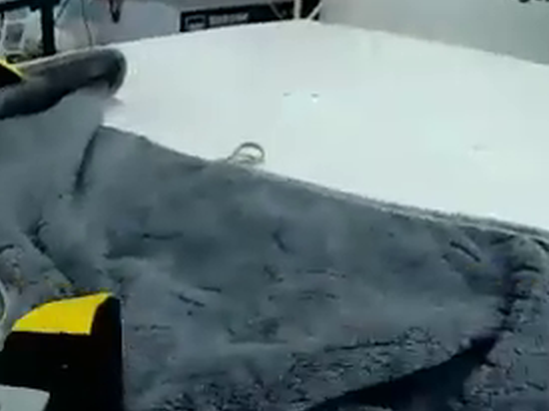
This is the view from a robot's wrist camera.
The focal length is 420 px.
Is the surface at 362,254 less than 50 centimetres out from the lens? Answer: Yep.
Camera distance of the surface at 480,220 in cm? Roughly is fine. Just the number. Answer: 24
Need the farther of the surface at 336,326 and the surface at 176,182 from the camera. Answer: surface at 176,182
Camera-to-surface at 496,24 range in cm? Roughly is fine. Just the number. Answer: 211
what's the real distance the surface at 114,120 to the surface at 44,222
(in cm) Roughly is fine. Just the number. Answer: 21
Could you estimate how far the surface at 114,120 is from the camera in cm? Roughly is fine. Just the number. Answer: 40
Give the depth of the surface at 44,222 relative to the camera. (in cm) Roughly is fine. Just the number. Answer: 22
